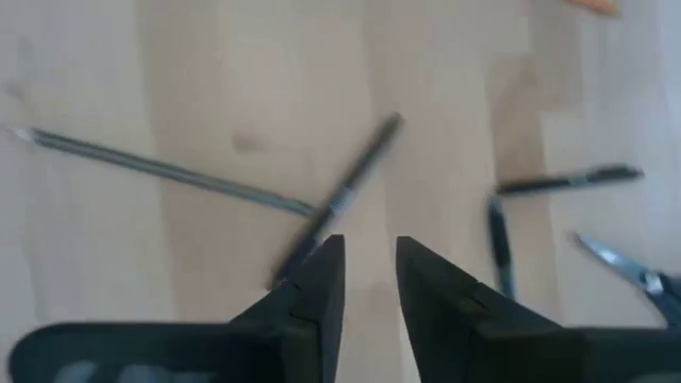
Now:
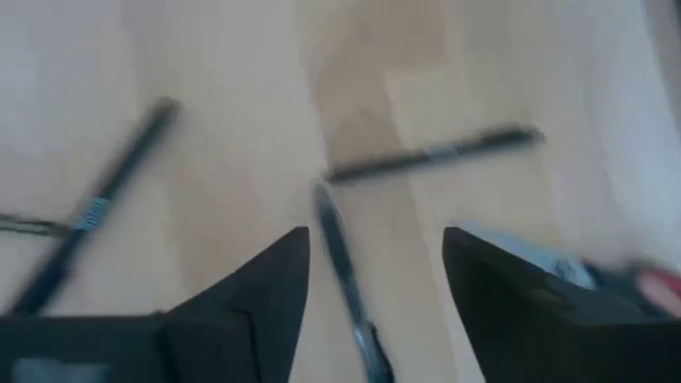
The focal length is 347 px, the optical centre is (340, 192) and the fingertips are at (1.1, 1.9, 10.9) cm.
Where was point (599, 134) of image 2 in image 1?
out of view
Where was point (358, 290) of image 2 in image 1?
[510, 277]
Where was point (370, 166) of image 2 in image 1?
[525, 184]
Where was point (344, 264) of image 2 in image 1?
[502, 257]
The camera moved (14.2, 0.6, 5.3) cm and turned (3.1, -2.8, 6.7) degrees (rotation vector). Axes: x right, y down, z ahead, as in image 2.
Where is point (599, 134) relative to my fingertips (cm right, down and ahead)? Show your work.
Match in image 1: out of view, so can't triangulate
Depth by eye ≈ 25.1 cm
Right of the camera ≈ 19.0 cm
Down from the camera ≈ -4.2 cm
Offset = (right, down, depth) - fingertips = (19.0, -4.2, 25.1) - (1.1, 1.9, 10.9) = (17.9, -6.1, 14.2) cm
Between the fingers? no
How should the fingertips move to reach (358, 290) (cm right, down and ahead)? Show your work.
Match in image 1: (510, 277)
Lens distortion: small
Without the rotation = (510, 277) rotated by (-3.1, 2.8, -6.7) degrees = (544, 277)
Parallax in x = 544 - 358 = 186 px
Pixels from centre = 544 - 340 = 204 px
Depth = (focal length * move right - pixels from centre * move ahead) / parallax = (347 * 14.2 - 204 * 5.3) / 186 = (4927.4 - 1081.2) / 186 = 3846.2 / 186 = 20.7 cm
Right of the camera = (x - centre x) * depth / focal length = (358 - 340) * 20.7 / 347 = 1.1 cm
Down from the camera = (y - centre y) * depth / focal length = (290 - 192) * 20.7 / 347 = 5.8 cm
Offset = (right, down, depth) - fingertips = (1.1, 5.8, 20.7) - (1.1, 1.9, 10.9) = (0.0, 3.9, 9.8) cm
Between the fingers? no
